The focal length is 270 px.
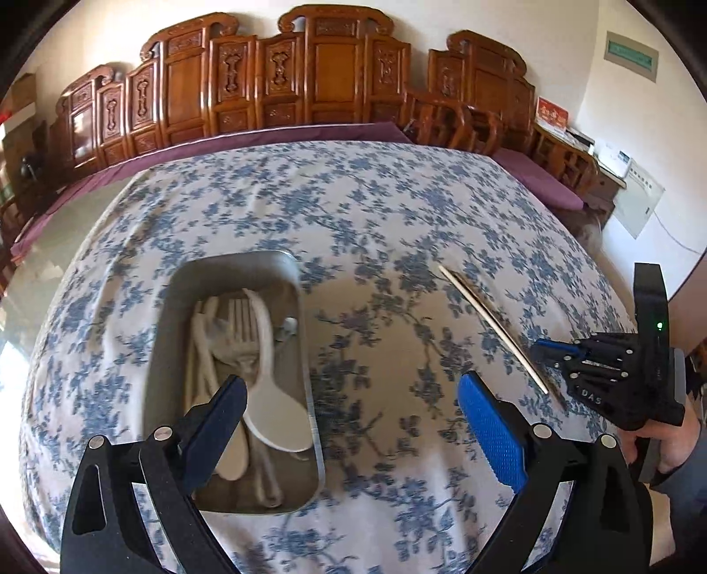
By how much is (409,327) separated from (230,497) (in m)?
0.22

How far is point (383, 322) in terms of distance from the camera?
0.26 meters

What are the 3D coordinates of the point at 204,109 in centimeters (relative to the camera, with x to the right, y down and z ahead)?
(-68.2, -87.7, 87.8)

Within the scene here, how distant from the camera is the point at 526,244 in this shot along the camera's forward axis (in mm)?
381

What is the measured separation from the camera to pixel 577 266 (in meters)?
0.37

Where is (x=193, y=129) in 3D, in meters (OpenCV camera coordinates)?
(-0.749, -0.803, 0.920)

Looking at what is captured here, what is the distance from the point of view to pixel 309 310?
0.27m

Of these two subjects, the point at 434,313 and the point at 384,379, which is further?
the point at 434,313

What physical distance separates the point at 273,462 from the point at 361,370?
108 mm

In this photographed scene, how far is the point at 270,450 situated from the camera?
0.588 ft

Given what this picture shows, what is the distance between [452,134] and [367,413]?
2.896 ft

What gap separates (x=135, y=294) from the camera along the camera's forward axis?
0.26 meters

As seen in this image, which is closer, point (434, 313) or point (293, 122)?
point (434, 313)

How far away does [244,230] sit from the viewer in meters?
0.34

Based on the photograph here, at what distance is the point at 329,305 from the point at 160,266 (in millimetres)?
232

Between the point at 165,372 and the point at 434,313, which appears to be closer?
the point at 165,372

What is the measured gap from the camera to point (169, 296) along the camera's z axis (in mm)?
199
